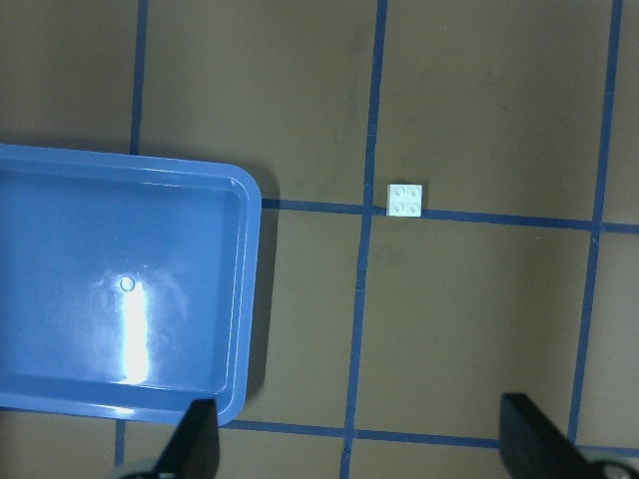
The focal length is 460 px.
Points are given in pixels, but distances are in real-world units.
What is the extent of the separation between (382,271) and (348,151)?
13.0cm

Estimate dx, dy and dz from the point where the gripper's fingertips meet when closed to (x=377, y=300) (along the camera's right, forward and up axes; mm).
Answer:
(48, 328, -5)

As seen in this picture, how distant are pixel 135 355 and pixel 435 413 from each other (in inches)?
12.86

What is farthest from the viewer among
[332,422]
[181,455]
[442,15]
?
[332,422]

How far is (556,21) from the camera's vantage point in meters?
0.466

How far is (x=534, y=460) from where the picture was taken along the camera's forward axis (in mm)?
122

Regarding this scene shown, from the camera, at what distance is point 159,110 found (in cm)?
47.7

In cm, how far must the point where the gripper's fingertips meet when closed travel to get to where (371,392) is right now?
35.3

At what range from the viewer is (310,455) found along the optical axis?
0.501 metres

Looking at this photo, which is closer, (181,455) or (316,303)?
(181,455)

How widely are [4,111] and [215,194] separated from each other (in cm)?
23.7

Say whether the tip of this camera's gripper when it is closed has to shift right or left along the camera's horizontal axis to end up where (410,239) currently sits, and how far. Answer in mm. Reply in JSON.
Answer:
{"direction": "right", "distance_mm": 82}

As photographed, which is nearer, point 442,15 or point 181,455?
point 181,455

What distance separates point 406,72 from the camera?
1.546ft

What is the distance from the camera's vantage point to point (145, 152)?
48.0 centimetres

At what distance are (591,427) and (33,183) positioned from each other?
0.646 metres

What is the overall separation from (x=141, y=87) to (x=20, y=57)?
0.129m

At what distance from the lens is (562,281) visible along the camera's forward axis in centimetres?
48.5

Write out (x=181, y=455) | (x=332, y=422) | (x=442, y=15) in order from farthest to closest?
(x=332, y=422) > (x=442, y=15) > (x=181, y=455)

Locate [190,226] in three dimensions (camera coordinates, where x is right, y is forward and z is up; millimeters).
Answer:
(-136, 483, 16)

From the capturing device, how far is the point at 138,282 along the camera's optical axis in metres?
0.487

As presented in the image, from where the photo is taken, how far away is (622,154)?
18.69 inches

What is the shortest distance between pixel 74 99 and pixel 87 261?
169 millimetres

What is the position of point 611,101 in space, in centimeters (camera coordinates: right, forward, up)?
(29.7, 47.1, 14.3)

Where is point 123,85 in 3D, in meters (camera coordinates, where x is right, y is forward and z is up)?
(-0.203, 0.475, 0.160)

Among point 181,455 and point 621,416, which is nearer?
point 181,455

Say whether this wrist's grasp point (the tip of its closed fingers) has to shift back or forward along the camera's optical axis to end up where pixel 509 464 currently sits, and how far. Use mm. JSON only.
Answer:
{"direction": "back", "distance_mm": 21}
